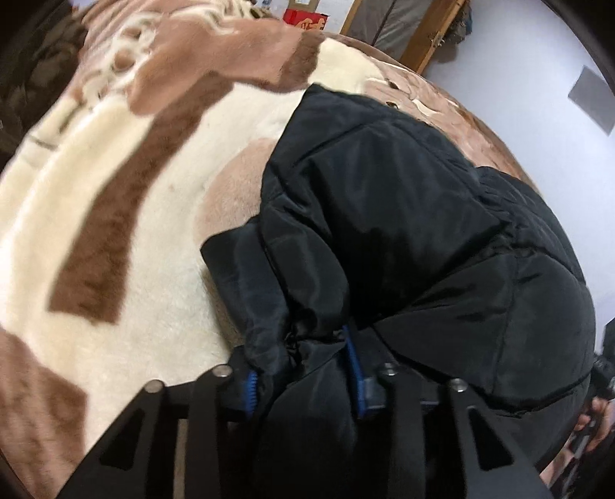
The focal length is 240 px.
Estimate, in the real 3D scene, the distance from point (234,301) to the plush bed blanket at (115,184). Use centimeters.
=> 15.0
What's the z-distance of point (136,428) from the camera in centimeters?
=> 4.6
Camera-to-plush bed blanket at (115,184) range in centimeters?
=> 13.9
Is point (469,241) out past 24 cm from the camera? Return a boolean.
=> false
What's the range from the camera to point (366,390) in centimeters?
=> 7.1
what depth is point (253,286) at
Use centimeters.
=> 10.7
Say the depth of point (234,301). Use centimeters.
=> 10.5
Let me check the distance from point (119,194) to point (171,316). Use centimeters.
=> 11.0
